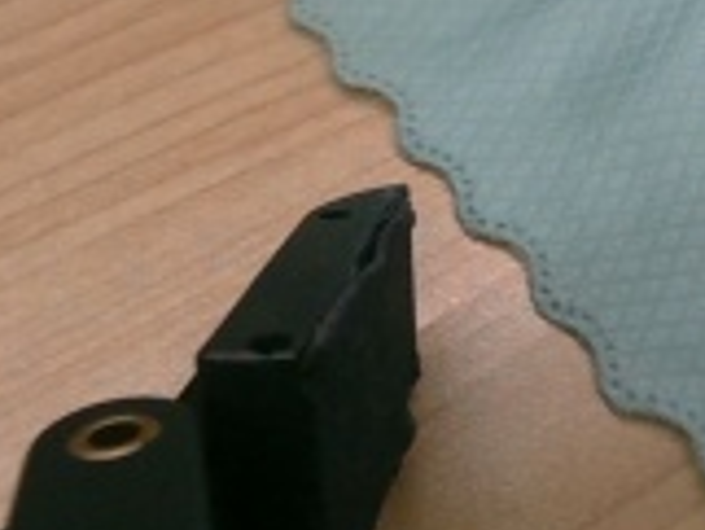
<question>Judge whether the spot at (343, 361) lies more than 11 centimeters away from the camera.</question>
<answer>no</answer>
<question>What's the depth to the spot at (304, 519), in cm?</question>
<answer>Around 7.1 centimeters.</answer>
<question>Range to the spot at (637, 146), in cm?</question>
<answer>Depth: 11.6 centimeters.</answer>
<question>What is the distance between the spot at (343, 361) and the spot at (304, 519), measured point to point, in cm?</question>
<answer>About 1.2 centimeters apart.</answer>
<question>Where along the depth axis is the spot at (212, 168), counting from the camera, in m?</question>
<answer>0.126 meters or so.</answer>
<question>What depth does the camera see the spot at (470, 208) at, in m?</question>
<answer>Around 0.116 meters.</answer>
